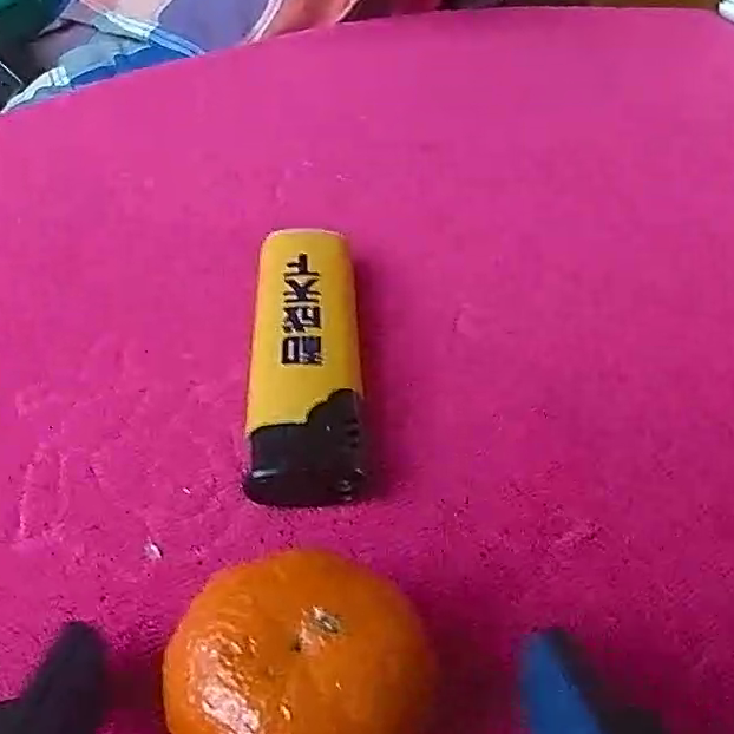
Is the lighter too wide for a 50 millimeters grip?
no
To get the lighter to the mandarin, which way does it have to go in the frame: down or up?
down
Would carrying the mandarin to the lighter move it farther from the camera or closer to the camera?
farther
